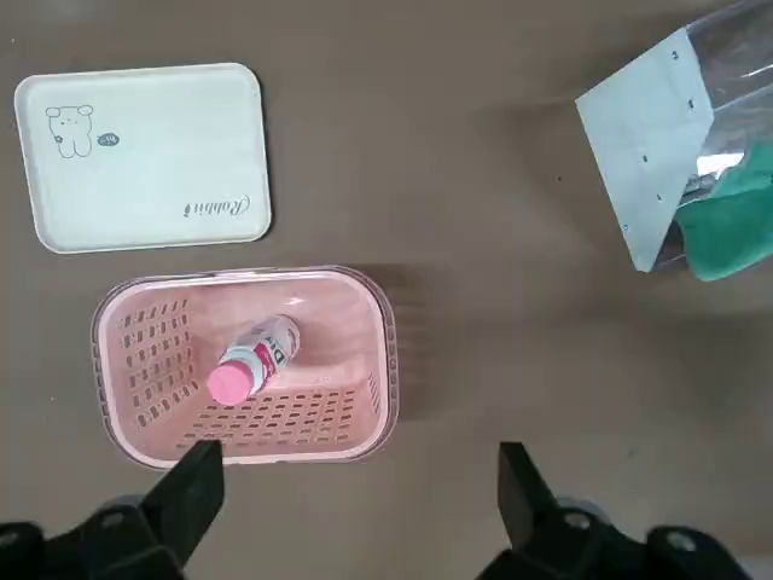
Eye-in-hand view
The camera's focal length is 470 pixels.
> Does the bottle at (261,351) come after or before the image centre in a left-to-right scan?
Before.
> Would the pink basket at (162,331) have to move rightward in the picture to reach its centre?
Yes.
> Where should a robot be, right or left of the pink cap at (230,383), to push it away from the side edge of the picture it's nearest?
Left.
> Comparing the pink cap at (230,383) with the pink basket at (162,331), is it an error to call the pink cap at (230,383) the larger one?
Yes.
